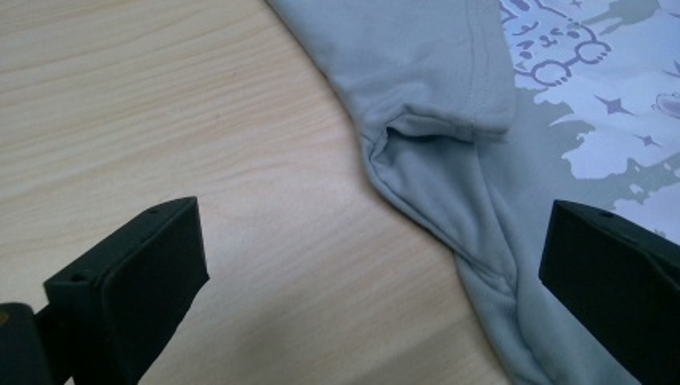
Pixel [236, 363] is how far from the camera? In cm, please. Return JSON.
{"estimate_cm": 11.0}
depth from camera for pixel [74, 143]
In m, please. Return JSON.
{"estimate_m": 0.151}
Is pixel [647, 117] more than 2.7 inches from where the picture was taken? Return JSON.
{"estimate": true}
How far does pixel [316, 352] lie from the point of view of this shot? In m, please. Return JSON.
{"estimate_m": 0.111}
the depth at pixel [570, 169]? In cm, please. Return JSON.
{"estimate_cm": 14.1}
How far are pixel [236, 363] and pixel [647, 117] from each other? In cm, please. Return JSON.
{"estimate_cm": 19.6}
